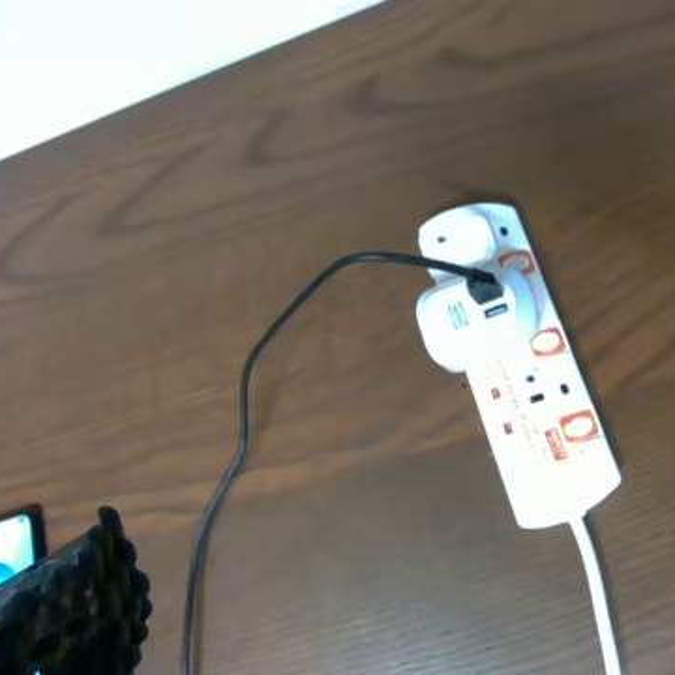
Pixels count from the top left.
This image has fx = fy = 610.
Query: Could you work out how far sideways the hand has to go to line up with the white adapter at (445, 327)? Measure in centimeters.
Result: Right by 1.3 cm
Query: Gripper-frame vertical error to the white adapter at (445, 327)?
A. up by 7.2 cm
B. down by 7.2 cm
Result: B
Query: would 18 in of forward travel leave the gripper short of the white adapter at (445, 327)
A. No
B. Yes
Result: A
